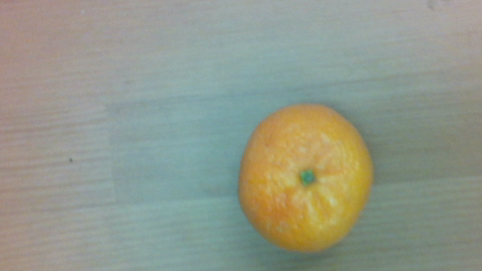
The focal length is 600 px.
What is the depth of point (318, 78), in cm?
26.2
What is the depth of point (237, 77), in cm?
26.2
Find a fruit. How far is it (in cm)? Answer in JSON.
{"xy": [305, 180], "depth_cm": 22.1}
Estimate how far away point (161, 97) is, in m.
0.263
